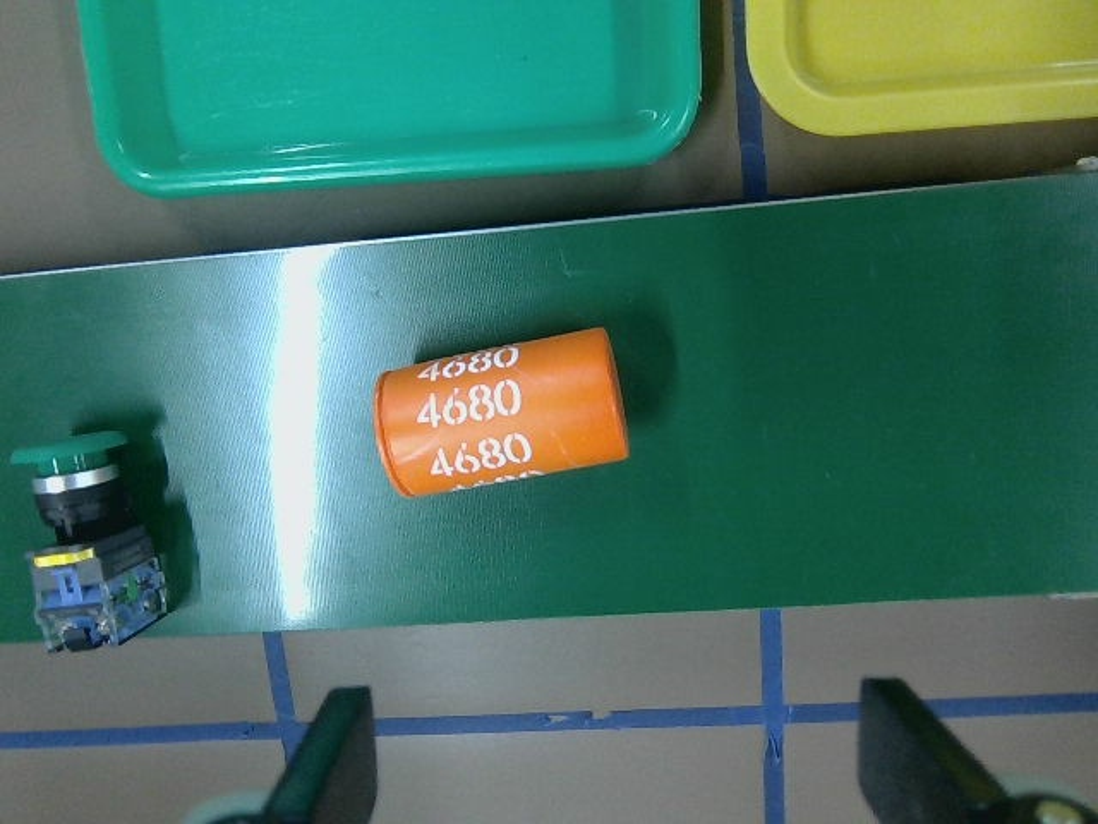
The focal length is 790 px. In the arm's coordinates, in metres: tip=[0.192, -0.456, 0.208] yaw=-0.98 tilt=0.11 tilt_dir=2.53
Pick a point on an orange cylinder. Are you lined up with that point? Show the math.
Orange cylinder: at (520, 411)
Spot straight below the gripper: (623, 517)
Gap right in the image ≈ -0.031 m
Gap up in the image ≈ 0.046 m
Image right, in the arm's axes = (cos(yaw), sin(yaw)) = (cos(-0.98), sin(-0.98)) = (0.557, -0.830)
Image up, in the arm's axes = (-sin(yaw), cos(yaw)) = (0.830, 0.557)
Move = gap right · image right + gap up · image up = -0.031 · (0.557, -0.830) + 0.046 · (0.830, 0.557) = (0.021, 0.051) m
Target = tip + move = (0.192, -0.456) + (0.021, 0.051) = (0.213, -0.405) m
Distance to move = √(0.021² + 0.051²) = 0.055 m
Lined up (within 0.02 m)? 0.055 ≥ 0.02, so no
